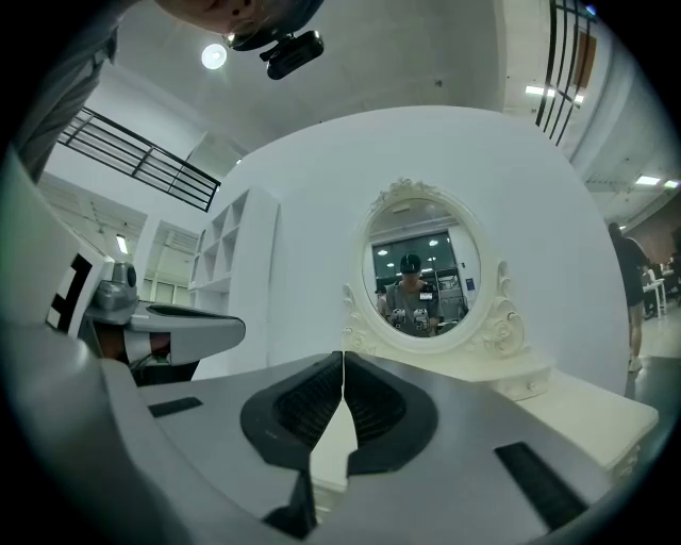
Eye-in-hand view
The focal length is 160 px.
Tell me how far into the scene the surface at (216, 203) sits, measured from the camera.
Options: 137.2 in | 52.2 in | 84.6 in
84.6 in
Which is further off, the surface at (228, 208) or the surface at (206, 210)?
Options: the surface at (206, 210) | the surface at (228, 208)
the surface at (206, 210)
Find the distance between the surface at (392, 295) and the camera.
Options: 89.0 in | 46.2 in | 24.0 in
24.0 in
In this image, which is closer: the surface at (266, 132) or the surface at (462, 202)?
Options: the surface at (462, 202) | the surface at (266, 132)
the surface at (462, 202)
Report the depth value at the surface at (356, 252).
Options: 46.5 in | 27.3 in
27.3 in
